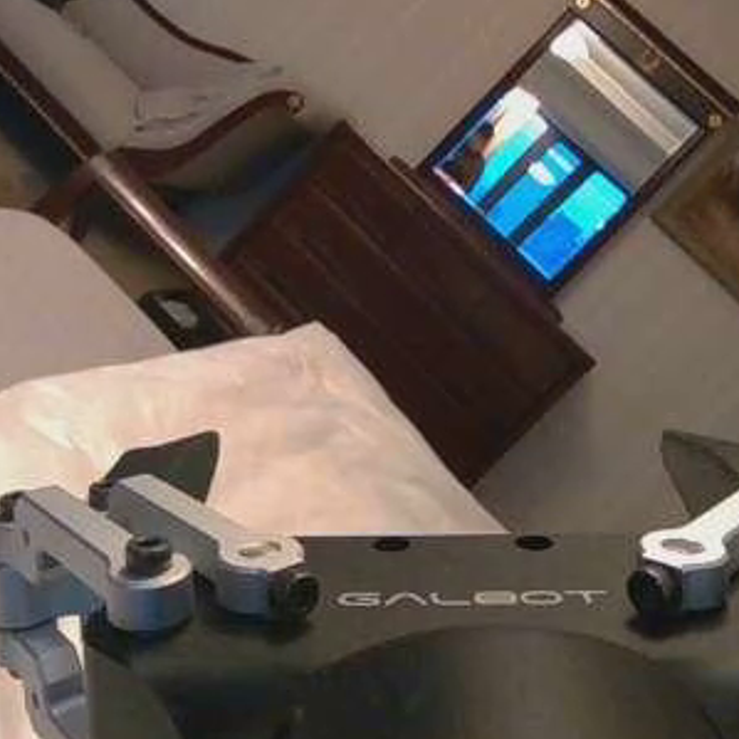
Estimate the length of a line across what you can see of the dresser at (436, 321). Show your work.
Real size ≈ 110.5 cm
Edges: (290, 185), (538, 415)
Apparent size = √((538 - 290)² + (415 - 185)²) = 338 px
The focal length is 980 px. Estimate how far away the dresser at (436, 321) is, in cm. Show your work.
Depth = focal length · real size / apparent size = 980 · 110.5 / 338 = 320.4 cm
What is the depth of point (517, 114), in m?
3.612
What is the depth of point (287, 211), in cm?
325.7
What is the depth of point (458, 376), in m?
3.156
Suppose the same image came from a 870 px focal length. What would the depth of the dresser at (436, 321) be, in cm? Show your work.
Depth = focal length · real size / apparent size = 870 · 110.5 / 338 = 284.4 cm
